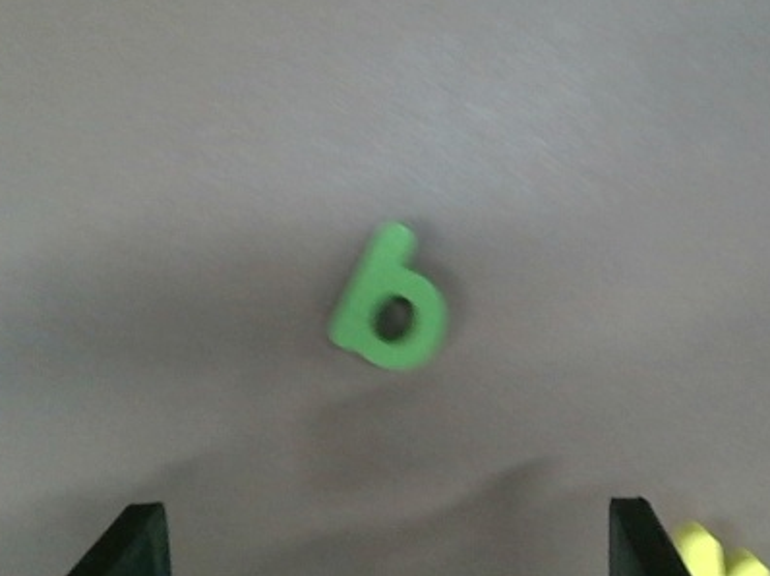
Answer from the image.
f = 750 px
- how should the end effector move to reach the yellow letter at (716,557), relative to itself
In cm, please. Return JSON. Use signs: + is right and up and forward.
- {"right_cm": 8.0, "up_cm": -2.2, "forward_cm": 1.8}
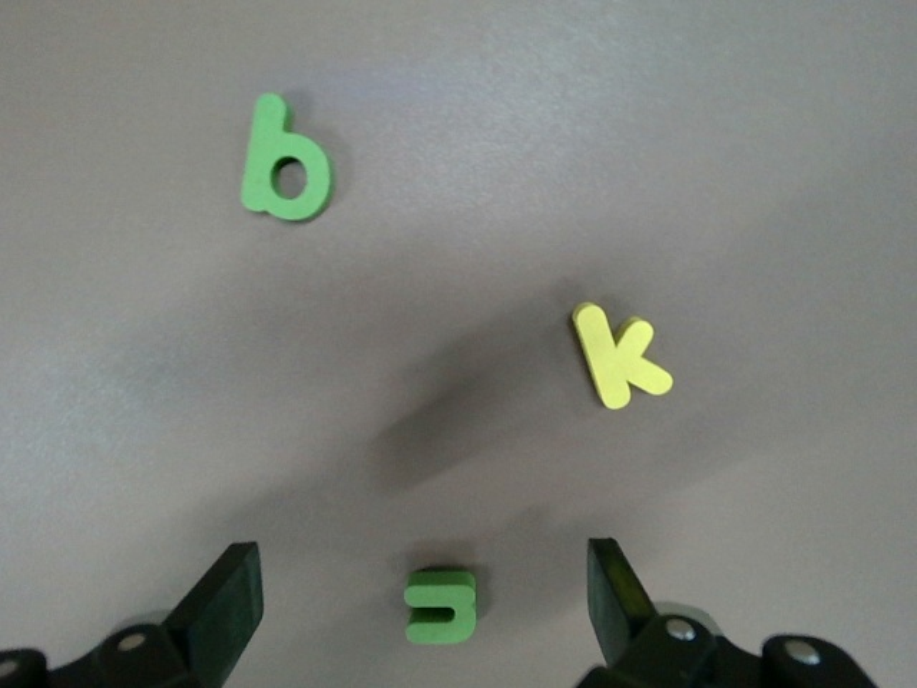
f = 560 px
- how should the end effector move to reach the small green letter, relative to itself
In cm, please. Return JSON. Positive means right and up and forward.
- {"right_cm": 0.4, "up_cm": -2.8, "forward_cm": 1.7}
